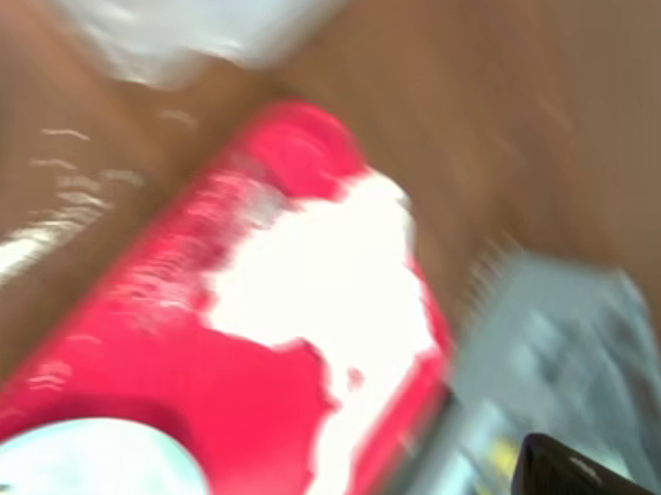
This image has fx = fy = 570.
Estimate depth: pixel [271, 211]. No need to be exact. 14 in
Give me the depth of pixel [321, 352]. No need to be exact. 16 in
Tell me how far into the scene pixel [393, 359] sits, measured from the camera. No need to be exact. 19 in
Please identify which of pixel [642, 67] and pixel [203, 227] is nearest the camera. pixel [203, 227]
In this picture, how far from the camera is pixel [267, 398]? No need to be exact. 16 in
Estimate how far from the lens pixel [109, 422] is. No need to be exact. 12 in
